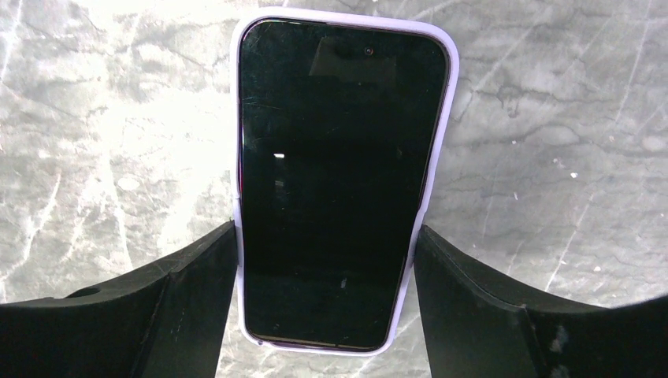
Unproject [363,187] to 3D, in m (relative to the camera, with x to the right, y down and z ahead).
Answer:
(0.009, 0.000, 0.131)

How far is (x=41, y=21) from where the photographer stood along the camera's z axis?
0.387ft

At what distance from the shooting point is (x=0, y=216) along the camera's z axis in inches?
6.03

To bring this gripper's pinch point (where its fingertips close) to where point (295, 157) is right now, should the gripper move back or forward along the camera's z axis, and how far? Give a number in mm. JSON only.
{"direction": "back", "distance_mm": 22}

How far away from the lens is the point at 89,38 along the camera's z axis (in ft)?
0.395

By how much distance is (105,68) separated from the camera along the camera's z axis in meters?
0.125

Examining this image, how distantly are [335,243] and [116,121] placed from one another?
10.0 cm

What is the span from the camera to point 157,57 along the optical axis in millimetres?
123

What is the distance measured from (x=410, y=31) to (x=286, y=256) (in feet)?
0.322

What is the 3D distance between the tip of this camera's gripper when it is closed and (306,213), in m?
0.017

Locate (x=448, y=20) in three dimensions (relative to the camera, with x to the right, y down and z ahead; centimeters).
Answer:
(3.7, -5.8, 11.7)

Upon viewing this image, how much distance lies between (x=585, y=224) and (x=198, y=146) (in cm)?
17.2

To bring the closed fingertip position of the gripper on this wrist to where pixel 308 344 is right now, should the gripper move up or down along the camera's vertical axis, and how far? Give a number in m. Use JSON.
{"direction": "down", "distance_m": 0.058}

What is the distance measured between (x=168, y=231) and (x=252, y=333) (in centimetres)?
6.3

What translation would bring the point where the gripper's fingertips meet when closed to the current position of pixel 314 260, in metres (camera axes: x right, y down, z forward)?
(-0.005, 0.012, -0.003)

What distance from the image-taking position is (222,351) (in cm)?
19.1

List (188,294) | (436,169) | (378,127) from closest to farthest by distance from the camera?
(188,294) → (378,127) → (436,169)

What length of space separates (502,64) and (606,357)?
4.21 inches

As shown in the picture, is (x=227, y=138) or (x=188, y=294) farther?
(x=227, y=138)

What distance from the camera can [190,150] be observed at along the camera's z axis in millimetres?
139

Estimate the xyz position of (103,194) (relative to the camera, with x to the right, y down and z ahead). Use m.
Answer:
(-0.103, 0.003, 0.148)

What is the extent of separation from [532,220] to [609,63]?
0.223 ft

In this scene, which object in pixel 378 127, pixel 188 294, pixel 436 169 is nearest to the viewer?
pixel 188 294

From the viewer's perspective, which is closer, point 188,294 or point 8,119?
point 188,294

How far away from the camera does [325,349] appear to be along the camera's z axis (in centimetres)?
16.7

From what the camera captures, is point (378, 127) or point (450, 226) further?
point (450, 226)

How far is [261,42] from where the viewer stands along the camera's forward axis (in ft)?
0.364
